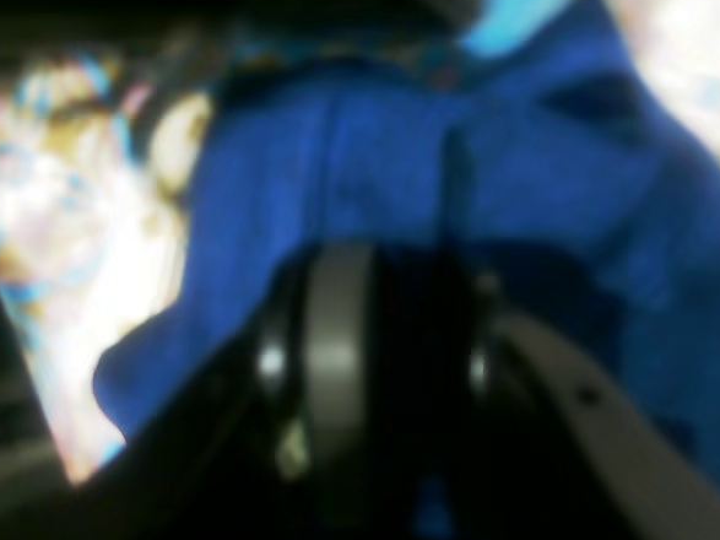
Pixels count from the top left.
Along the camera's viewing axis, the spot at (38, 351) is 21.9cm out.
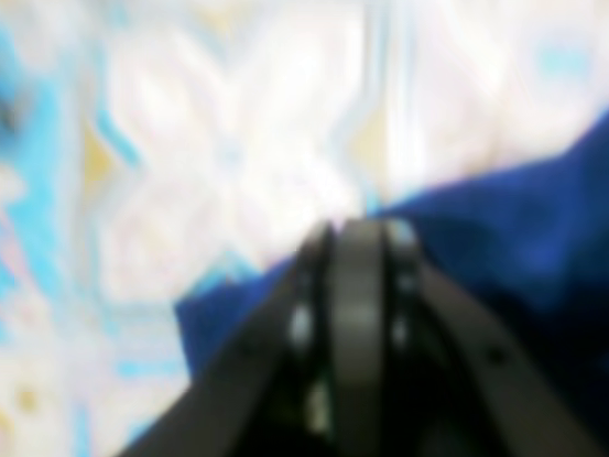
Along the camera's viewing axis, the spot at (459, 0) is 12.7cm out.
